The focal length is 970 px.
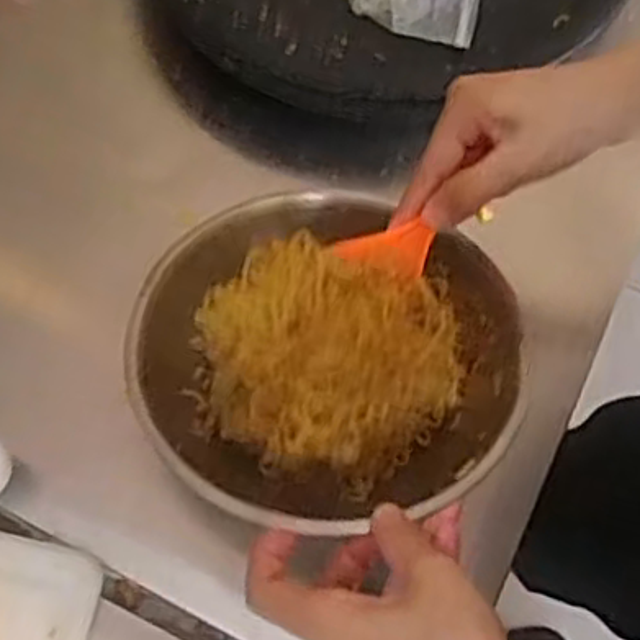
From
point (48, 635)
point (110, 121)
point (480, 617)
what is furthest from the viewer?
point (110, 121)

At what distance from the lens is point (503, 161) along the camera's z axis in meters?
0.453

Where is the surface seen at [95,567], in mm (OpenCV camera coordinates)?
(-117, 128, 521)

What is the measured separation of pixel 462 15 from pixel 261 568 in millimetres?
362

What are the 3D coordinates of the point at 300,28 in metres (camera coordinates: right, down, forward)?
(-0.012, -0.180, 0.590)

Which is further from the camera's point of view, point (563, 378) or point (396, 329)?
point (563, 378)

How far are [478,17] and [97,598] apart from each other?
0.406 m

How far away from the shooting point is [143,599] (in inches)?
20.83

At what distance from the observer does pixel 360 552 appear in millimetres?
429

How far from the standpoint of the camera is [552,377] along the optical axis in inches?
28.72

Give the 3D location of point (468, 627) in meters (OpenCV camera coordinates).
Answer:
(0.052, 0.106, 0.349)

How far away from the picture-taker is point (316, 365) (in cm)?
44.5

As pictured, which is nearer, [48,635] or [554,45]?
[48,635]

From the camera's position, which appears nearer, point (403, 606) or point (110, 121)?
point (403, 606)

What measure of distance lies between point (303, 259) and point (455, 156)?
8.9 centimetres

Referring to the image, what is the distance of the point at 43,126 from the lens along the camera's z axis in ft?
2.211

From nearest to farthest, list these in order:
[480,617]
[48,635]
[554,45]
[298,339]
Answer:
[480,617]
[298,339]
[48,635]
[554,45]

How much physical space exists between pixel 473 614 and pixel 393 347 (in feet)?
0.441

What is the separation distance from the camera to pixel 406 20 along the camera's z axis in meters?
0.576

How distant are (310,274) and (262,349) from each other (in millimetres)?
43

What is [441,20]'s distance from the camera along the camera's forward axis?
58.9cm

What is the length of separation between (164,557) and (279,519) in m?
0.170

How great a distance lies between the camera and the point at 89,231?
0.686 metres
